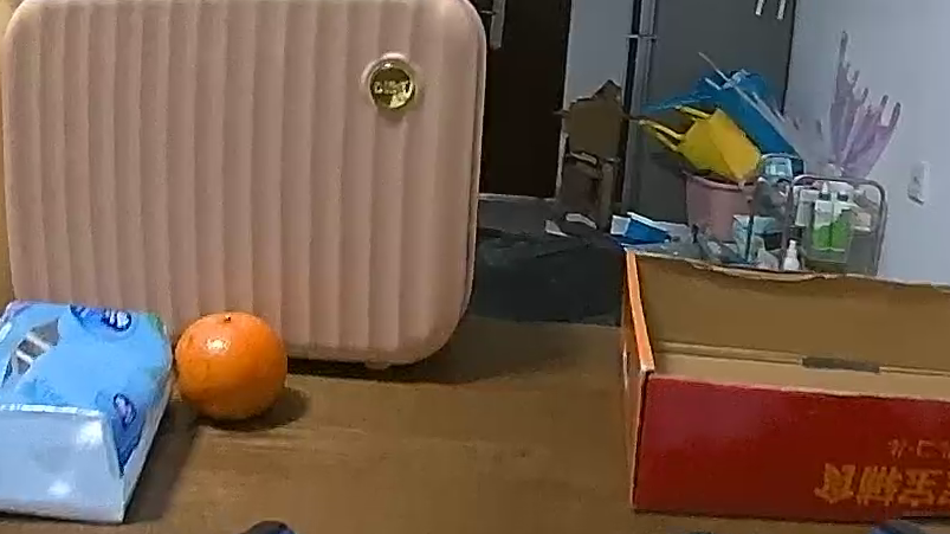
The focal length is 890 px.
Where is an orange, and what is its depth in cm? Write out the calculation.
Pixel: (231, 366)
Endpoints: (230, 311), (230, 423)
Span in the image = 423 - 311 = 112 px
Actual span ≈ 5.9 cm
Depth = focal length × actual span / span in the image = 890 × 5.9 / 112 = 46.9 cm
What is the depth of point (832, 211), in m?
1.96
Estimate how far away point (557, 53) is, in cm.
465.9
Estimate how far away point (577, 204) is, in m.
4.62
